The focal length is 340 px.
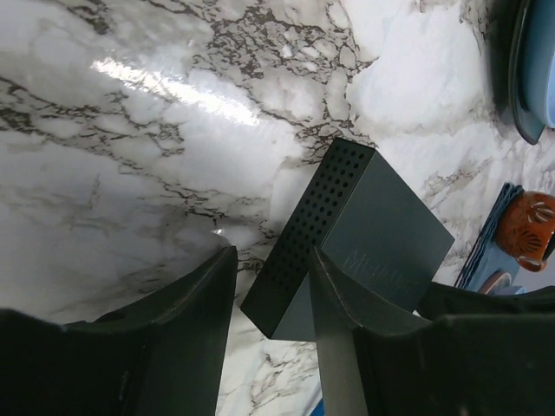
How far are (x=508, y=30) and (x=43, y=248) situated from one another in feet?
1.037

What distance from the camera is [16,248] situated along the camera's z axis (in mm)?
98

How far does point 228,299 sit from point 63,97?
8.5 centimetres

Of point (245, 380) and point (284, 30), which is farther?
point (245, 380)

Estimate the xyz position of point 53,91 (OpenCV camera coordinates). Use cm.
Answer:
(-6.1, -3.2, 9.0)

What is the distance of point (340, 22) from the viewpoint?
144 mm

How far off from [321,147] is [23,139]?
11.7 cm

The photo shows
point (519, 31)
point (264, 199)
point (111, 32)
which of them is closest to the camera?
point (111, 32)

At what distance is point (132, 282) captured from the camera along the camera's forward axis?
12.7 centimetres

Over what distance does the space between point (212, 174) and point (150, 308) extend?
2.57 inches

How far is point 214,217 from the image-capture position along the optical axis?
0.459 feet

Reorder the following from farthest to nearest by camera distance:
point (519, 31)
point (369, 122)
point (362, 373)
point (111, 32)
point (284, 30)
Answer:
point (519, 31) → point (369, 122) → point (284, 30) → point (111, 32) → point (362, 373)

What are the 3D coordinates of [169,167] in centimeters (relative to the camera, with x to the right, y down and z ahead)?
(-3.9, -1.6, 11.9)

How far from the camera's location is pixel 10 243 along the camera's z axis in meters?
0.097

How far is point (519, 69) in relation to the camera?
23.9 centimetres

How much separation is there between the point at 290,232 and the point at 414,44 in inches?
4.84

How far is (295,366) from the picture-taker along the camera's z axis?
231 millimetres

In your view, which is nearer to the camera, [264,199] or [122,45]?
[122,45]

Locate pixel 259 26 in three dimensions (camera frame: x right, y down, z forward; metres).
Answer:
(-0.007, -0.066, 0.121)

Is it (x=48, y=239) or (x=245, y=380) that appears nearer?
(x=48, y=239)

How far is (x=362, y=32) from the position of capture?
154 millimetres

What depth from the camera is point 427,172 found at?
248 mm

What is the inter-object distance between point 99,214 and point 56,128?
2.9 centimetres
